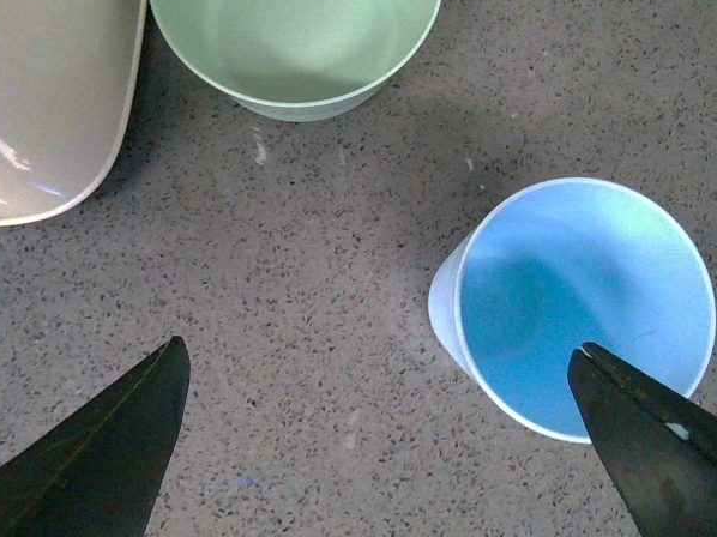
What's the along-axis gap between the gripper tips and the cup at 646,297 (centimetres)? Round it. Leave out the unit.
5
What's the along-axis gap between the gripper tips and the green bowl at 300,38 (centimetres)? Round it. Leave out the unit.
17
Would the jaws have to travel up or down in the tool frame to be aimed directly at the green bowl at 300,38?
up
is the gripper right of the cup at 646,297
No
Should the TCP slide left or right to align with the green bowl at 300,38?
left
